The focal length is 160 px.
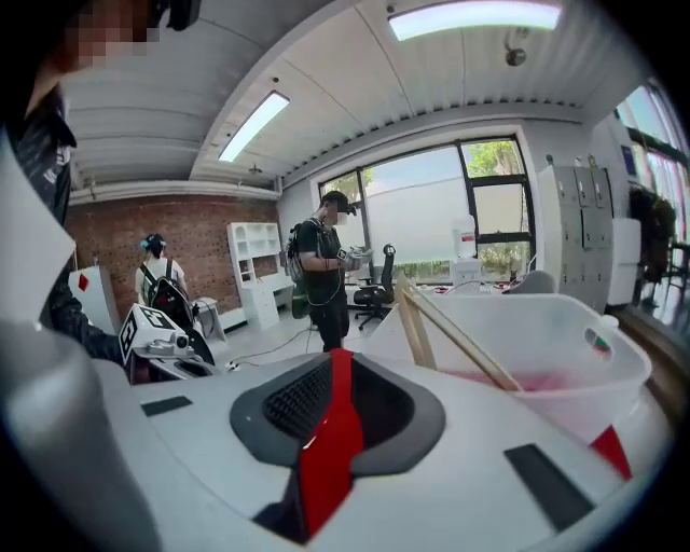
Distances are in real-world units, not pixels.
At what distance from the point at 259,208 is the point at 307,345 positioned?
3081 mm

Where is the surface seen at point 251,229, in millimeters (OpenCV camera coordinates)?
(-1813, -904, 2981)

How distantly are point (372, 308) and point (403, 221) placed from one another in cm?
158.9

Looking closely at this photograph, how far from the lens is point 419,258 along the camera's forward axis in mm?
2640

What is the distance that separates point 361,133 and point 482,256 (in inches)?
106.89

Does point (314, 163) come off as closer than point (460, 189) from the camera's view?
No

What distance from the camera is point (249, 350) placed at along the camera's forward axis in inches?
79.73

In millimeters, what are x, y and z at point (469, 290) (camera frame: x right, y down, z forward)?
(1488, 191, 1643)

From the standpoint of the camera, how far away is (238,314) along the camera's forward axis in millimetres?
2891

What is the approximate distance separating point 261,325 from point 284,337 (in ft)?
2.062

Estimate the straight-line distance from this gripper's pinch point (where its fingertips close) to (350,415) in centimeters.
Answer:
33.3

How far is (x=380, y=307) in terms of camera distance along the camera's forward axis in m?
2.565

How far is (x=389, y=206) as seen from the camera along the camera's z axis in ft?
8.889

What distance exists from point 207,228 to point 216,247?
39.8cm

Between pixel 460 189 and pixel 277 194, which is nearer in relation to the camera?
pixel 460 189

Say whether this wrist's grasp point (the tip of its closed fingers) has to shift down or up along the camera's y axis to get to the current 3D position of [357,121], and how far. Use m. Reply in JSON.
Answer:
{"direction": "up", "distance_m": 2.248}

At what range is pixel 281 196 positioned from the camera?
11.744 ft

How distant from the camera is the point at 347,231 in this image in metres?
3.262

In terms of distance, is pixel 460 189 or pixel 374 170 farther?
pixel 374 170

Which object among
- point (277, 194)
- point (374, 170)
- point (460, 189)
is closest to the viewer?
point (460, 189)

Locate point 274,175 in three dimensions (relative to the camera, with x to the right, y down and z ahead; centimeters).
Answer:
(-148.1, -215.7, 310.8)

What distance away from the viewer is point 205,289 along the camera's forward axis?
2.439 m

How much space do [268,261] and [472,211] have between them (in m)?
3.926

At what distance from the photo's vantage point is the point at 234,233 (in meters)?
2.657

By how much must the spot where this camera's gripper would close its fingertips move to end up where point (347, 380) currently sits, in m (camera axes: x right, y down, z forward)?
(0.021, 0.247, 0.312)

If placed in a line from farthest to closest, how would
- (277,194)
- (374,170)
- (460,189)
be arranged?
1. (277,194)
2. (374,170)
3. (460,189)

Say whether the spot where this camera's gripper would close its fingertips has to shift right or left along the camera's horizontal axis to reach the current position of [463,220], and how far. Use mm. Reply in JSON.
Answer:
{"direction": "right", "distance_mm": 1415}
